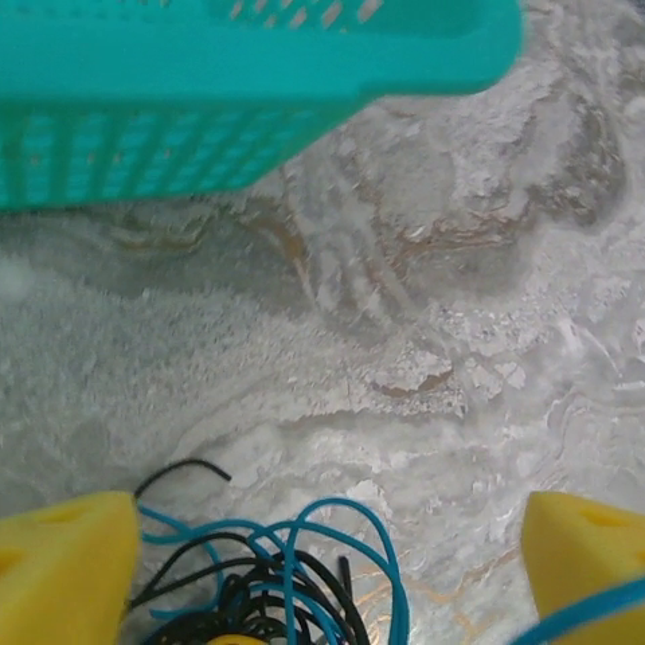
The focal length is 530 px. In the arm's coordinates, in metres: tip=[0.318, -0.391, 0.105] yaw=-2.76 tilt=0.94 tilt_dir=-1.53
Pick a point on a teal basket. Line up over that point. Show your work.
Teal basket: pixel (26, 104)
Going straight down, the gripper lands at: (220, 535)
Gap right in the picture: about -0.057 m
Gap up in the picture: about 0.053 m
Picture right, in the arm's axes = (cos(yaw), sin(yaw)) = (cos(-2.76), sin(-2.76)) = (-0.928, -0.372)
Picture up, in the arm's axes = (-sin(yaw), cos(yaw)) = (0.372, -0.928)
Move = gap right * picture right + gap up * picture up = -0.057 * (-0.928, -0.372) + 0.053 * (0.372, -0.928) = (0.073, -0.028) m
Target = tip + move = (0.318, -0.391) + (0.073, -0.028) = (0.391, -0.419) m
Length of the move = sqrt(0.073^2 + (-0.028)^2) = 0.078 m
Already lined up (within 0.02 m)? 0.078 >= 0.02, so no
